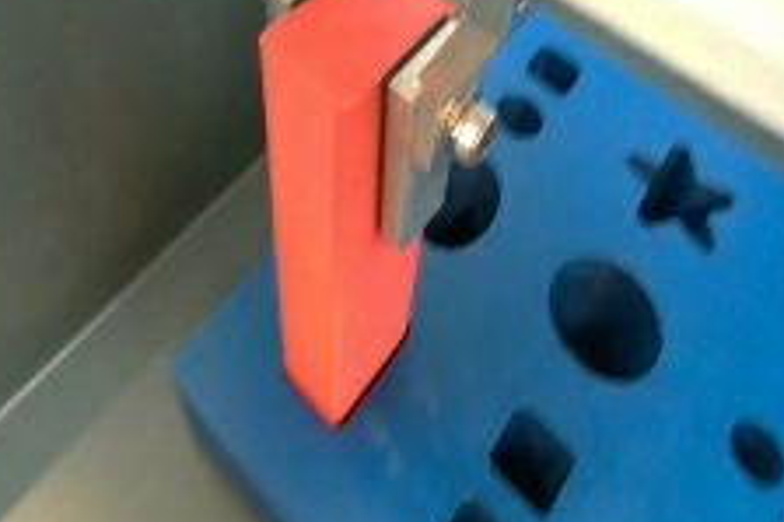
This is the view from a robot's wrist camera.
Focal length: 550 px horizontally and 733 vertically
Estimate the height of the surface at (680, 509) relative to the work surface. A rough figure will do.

approx. 50 mm

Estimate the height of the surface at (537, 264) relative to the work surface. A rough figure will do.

approx. 50 mm

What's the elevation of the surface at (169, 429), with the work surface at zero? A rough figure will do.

approx. 0 mm

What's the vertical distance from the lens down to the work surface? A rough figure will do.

approx. 229 mm

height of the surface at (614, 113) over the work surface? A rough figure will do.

approx. 51 mm

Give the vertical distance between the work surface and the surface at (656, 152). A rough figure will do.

approx. 50 mm

